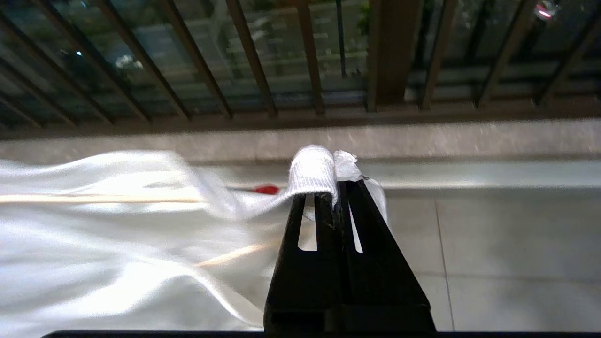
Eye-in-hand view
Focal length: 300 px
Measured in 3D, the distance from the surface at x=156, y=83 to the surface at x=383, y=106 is 22.4 in.
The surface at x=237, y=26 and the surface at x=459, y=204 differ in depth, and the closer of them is the surface at x=237, y=26.
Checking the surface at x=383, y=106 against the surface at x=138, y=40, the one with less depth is the surface at x=138, y=40.
